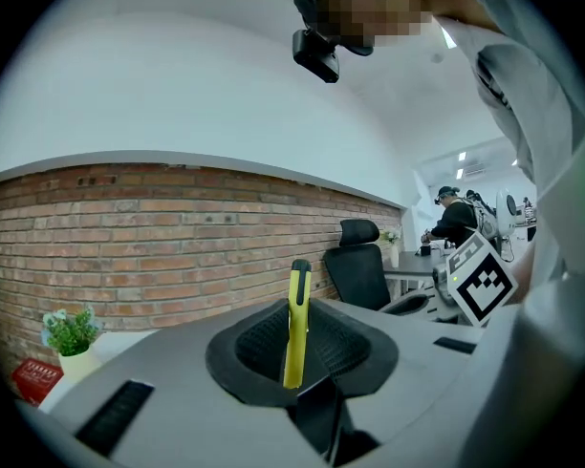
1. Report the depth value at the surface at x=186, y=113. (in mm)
458 millimetres.
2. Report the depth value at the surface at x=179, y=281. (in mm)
538 millimetres.
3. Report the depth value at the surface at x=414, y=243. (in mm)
1735 millimetres.
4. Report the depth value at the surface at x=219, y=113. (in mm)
534 millimetres.
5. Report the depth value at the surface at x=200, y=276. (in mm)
588 millimetres.
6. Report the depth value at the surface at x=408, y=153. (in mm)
1837 millimetres.
